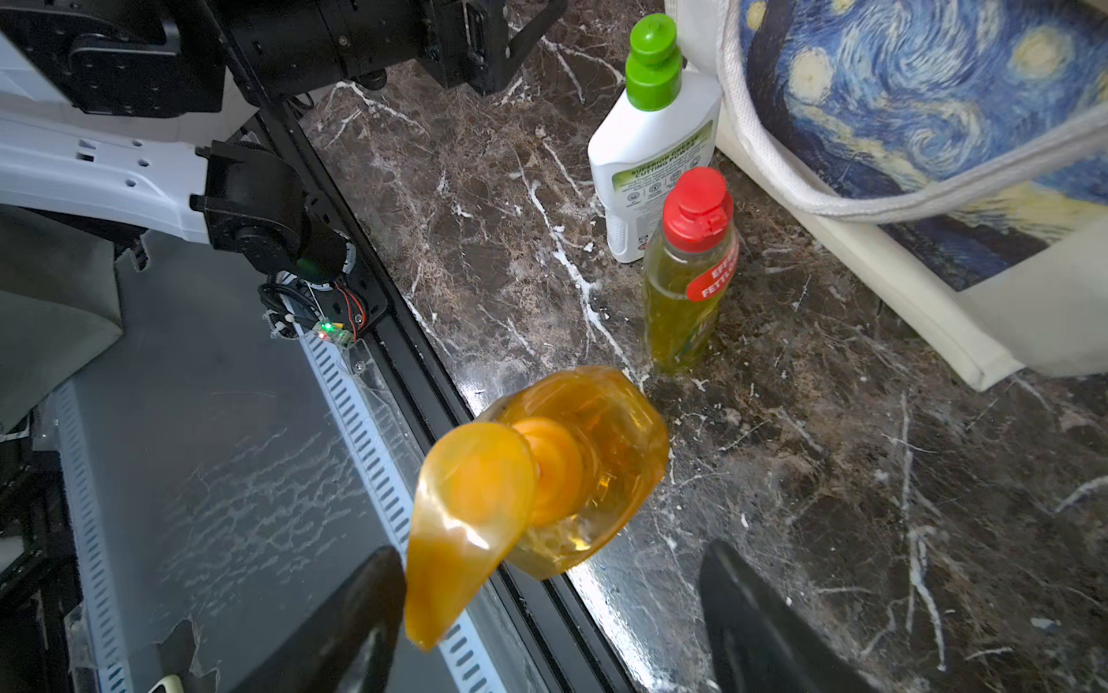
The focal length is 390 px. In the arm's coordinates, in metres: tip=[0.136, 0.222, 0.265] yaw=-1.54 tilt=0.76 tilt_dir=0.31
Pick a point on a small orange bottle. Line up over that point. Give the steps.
Small orange bottle: pixel (567, 446)
Where the gripper would land: (591, 527)
Error right in the image ≈ -0.004 m
Error up in the image ≈ 0.027 m
Image right, in the arm's axes = (cos(yaw), sin(yaw)) = (cos(-1.54), sin(-1.54)) = (0.031, -1.000)
Image up, in the arm's axes = (-sin(yaw), cos(yaw)) = (1.000, 0.031)
Move = error right × image right + error up × image up = -0.004 × (0.031, -1.000) + 0.027 × (1.000, 0.031) = (0.027, 0.005) m
Target = tip + move = (0.136, 0.222) + (0.027, 0.005) = (0.163, 0.227) m
Distance to move = √(0.027² + 0.005²) = 0.027 m
Lined up already (within 0.02 m)? 0.027 ≥ 0.02, so no
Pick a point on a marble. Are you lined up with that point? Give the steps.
Marble: pixel (909, 496)
Where the gripper would land: (591, 527)
Error right in the image ≈ 0.204 m
Error up in the image ≈ 0.001 m
Image right, in the arm's axes = (cos(yaw), sin(yaw)) = (cos(-1.54), sin(-1.54)) = (0.031, -1.000)
Image up, in the arm's axes = (-sin(yaw), cos(yaw)) = (1.000, 0.031)
Move = error right × image right + error up × image up = 0.204 × (0.031, -1.000) + 0.001 × (1.000, 0.031) = (0.007, -0.204) m
Target = tip + move = (0.136, 0.222) + (0.007, -0.204) = (0.143, 0.018) m
Distance to move = √(0.007² + (-0.204)²) = 0.204 m
Lined up (within 0.02 m)? 0.204 ≥ 0.02, so no
